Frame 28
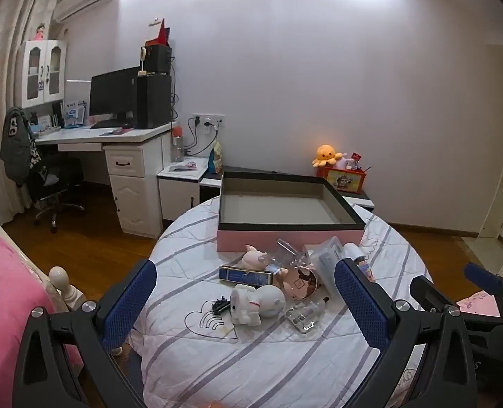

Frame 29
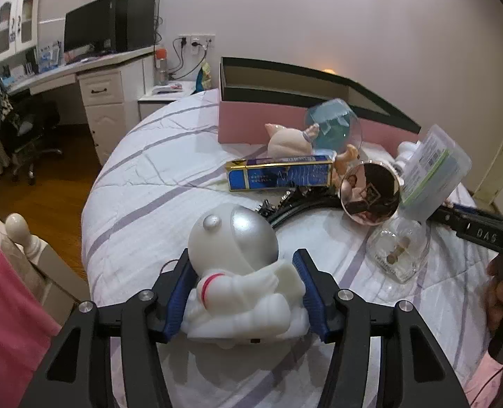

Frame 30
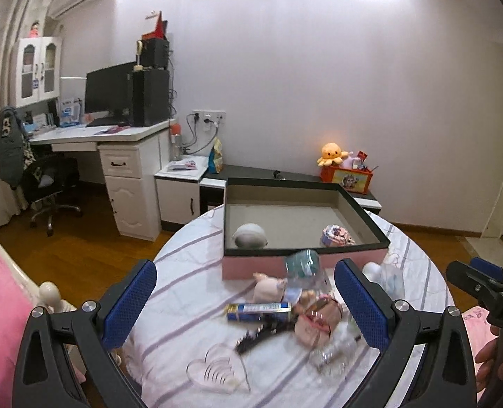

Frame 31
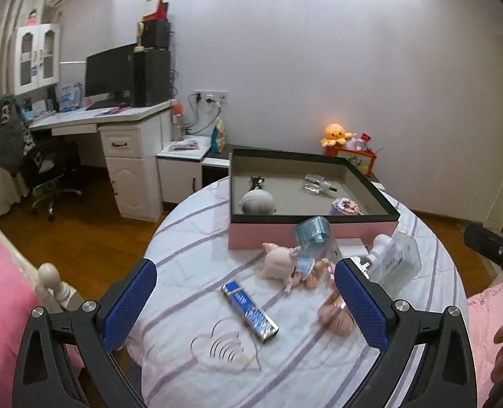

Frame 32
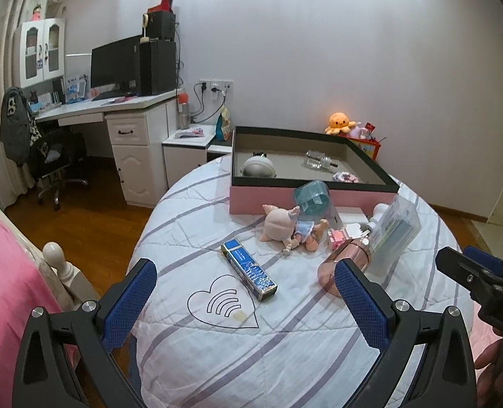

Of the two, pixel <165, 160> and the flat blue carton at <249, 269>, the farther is pixel <165, 160>.
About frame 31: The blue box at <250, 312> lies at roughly 20.3 centimetres from the camera.
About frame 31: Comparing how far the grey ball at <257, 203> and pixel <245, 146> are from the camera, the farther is pixel <245, 146>.
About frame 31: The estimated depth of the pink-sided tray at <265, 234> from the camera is 28.4 centimetres.
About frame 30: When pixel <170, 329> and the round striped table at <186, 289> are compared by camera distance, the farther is the round striped table at <186, 289>.
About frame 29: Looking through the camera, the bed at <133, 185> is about 14.9 centimetres away.
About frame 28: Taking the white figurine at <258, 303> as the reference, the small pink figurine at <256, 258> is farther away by 8.6 centimetres.
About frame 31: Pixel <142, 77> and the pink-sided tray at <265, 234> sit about 123.6 centimetres from each other.
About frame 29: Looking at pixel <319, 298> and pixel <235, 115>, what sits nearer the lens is pixel <319, 298>.
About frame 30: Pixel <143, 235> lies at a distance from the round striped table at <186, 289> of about 123.0 centimetres.
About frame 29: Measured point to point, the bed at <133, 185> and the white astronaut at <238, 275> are 11.7 centimetres apart.
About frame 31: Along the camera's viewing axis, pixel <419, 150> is 135.7 centimetres out.
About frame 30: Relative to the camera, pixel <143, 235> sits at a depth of 131.7 centimetres.
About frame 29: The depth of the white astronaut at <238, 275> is 8.2 centimetres.
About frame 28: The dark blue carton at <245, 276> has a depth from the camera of 29.5 centimetres.
